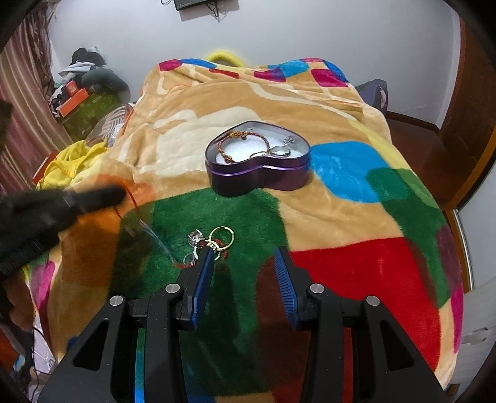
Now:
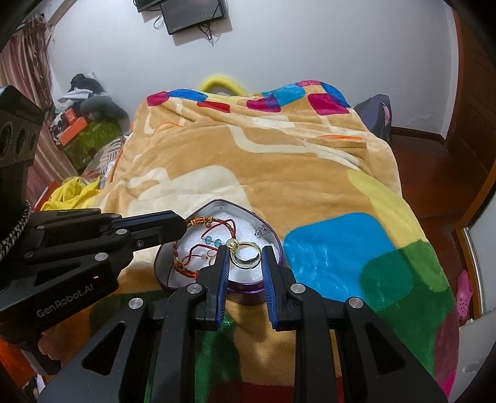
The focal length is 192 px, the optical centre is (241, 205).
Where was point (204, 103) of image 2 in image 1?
[215, 70]
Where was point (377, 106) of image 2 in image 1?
[374, 89]
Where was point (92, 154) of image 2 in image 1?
[93, 123]
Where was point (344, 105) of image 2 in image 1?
[344, 80]
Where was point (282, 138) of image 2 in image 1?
[293, 94]
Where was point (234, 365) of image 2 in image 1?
[281, 236]
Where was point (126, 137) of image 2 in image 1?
[132, 103]
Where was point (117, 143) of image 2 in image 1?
[120, 110]
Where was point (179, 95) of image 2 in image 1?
[191, 62]
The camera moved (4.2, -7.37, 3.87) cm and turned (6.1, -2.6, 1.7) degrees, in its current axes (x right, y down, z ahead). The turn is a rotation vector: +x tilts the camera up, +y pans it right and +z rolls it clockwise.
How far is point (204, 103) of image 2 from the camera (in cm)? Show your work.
Same point in image 1: (215, 70)
Lens distortion: too large to triangulate
Depth ≈ 55.9 cm
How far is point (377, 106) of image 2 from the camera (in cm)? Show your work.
Same point in image 1: (374, 89)
Lens distortion: too large to triangulate
Depth ≈ 87.4 cm
